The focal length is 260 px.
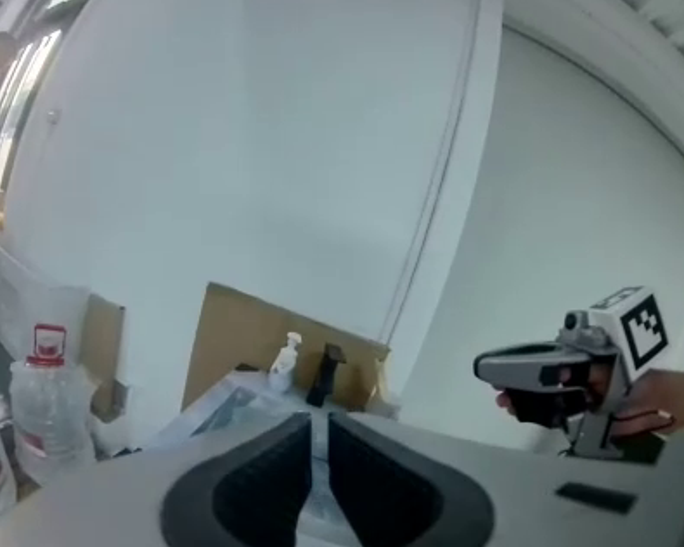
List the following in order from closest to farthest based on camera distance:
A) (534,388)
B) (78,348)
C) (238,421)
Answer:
(534,388) → (238,421) → (78,348)

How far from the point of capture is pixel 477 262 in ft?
3.02

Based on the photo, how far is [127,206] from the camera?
2.659 ft

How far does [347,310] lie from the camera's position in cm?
79.2

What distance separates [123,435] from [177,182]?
1.12m

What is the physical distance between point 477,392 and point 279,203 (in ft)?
3.37

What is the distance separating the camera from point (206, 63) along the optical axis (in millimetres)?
786

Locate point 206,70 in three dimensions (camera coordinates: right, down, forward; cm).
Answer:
(-50.5, -80.3, 78.7)

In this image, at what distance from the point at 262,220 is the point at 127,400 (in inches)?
38.27

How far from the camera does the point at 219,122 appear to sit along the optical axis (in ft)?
2.60

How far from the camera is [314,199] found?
2.592 feet

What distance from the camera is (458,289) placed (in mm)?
928

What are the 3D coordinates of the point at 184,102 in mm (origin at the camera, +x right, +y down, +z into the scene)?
(-588, -666, 793)

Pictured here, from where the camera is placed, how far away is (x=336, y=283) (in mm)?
792

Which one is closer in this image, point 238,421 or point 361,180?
point 238,421

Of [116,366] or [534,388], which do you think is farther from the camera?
[116,366]

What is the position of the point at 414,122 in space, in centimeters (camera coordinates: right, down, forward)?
(24.3, -49.1, 77.7)

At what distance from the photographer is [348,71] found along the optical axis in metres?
0.78

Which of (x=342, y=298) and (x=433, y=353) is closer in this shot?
(x=342, y=298)

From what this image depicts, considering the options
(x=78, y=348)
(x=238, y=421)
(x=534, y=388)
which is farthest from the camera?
(x=78, y=348)

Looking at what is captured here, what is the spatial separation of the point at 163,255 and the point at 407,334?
873 millimetres

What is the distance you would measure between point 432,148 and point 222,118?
2.367ft

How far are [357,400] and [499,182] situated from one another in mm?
928
